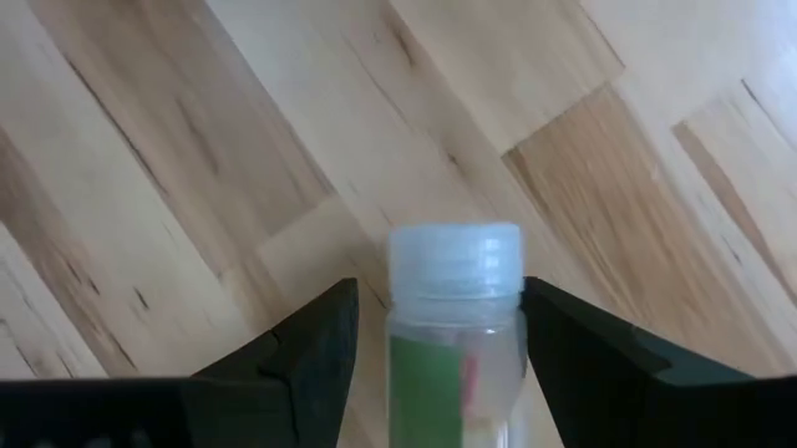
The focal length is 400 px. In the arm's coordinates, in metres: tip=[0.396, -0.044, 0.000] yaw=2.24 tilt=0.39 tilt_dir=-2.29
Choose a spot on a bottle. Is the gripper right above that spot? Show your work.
Bottle: at (455, 317)
Spot straight below the gripper: (446, 291)
Offset right in the picture ≈ 0.001 m
Offset up in the picture ≈ -0.005 m
Picture right, in the arm's axes = (cos(yaw), sin(yaw)) = (cos(2.24), sin(2.24)) = (-0.620, 0.784)
Picture up, in the arm's axes = (-sin(yaw), cos(yaw)) = (-0.784, -0.620)
Move = offset right * picture right + offset up * picture up = 0.001 * (-0.620, 0.784) + (-0.005) * (-0.784, -0.620) = (0.003, 0.004) m
Target = tip + move = (0.396, -0.044) + (0.003, 0.004) = (0.399, -0.040) m
Distance to move = sqrt(0.003^2 + 0.004^2) = 0.005 m
Lined up (within 0.02 m)? 0.005 < 0.02, so yes
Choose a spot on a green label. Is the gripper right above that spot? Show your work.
Green label: at (425, 362)
Spot straight below the gripper: (446, 291)
Offset right in the picture ≈ -0.005 m
Offset up in the picture ≈ -0.015 m
Picture right, in the arm's axes = (cos(yaw), sin(yaw)) = (cos(2.24), sin(2.24)) = (-0.620, 0.784)
Picture up, in the arm's axes = (-sin(yaw), cos(yaw)) = (-0.784, -0.620)
Move = offset right * picture right + offset up * picture up = -0.005 * (-0.620, 0.784) + (-0.015) * (-0.784, -0.620) = (0.015, 0.005) m
Target = tip + move = (0.396, -0.044) + (0.015, 0.005) = (0.411, -0.039) m
Distance to move = sqrt(0.015^2 + 0.005^2) = 0.016 m
Lined up (within 0.02 m)? 0.016 < 0.02, so yes
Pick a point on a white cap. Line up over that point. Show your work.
White cap: at (455, 260)
Spot straight below the gripper: (446, 291)
Offset right in the picture ≈ 0.001 m
Offset up in the picture ≈ 0.009 m
Picture right, in the arm's axes = (cos(yaw), sin(yaw)) = (cos(2.24), sin(2.24)) = (-0.620, 0.784)
Picture up, in the arm's axes = (-sin(yaw), cos(yaw)) = (-0.784, -0.620)
Move = offset right * picture right + offset up * picture up = 0.001 * (-0.620, 0.784) + 0.009 * (-0.784, -0.620) = (-0.008, -0.005) m
Target = tip + move = (0.396, -0.044) + (-0.008, -0.005) = (0.388, -0.049) m
Distance to move = sqrt((-0.008)^2 + (-0.005)^2) = 0.009 m
Lined up to begin with (within 0.02 m)? 0.009 < 0.02, so yes
